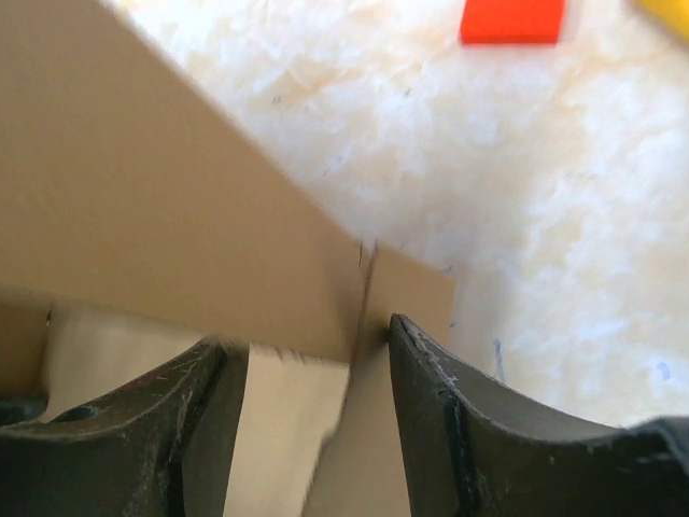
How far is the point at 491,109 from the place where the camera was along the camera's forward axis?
250 millimetres

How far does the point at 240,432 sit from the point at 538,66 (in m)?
0.26

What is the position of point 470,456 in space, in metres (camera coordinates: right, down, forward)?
(0.019, 0.029, 0.069)

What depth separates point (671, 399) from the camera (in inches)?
7.77

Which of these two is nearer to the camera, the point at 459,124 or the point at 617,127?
the point at 617,127

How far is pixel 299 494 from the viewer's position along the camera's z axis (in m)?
0.24

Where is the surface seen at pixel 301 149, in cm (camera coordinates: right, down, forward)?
(-2.6, -6.7, 28.8)

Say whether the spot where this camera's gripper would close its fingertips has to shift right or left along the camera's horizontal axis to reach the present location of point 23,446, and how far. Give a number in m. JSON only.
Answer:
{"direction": "left", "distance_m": 0.020}

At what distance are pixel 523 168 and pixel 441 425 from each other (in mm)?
185

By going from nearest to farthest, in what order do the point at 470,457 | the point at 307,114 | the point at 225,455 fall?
the point at 470,457
the point at 225,455
the point at 307,114

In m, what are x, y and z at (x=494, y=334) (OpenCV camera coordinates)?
(0.073, 0.037, 0.227)

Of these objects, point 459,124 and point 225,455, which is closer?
point 225,455

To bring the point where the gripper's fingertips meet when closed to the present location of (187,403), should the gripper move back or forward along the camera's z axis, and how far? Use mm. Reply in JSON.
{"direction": "back", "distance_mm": 64}

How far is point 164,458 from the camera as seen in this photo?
7.2 cm

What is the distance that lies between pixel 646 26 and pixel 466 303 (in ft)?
0.53

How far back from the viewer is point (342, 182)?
27.3 cm

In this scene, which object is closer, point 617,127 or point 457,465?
point 457,465

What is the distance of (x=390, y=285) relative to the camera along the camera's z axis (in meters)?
0.17

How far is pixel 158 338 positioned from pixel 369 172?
0.17m

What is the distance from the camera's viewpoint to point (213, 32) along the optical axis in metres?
0.33

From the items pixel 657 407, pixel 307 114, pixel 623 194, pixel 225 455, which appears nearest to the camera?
pixel 225 455

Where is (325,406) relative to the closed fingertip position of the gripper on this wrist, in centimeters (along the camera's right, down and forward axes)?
(-0.2, 5.7, 9.8)

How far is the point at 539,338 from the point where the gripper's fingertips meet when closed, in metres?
0.12

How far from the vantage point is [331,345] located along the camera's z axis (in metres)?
0.14

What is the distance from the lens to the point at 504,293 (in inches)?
9.02

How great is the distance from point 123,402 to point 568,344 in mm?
196

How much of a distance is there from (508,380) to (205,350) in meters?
0.16
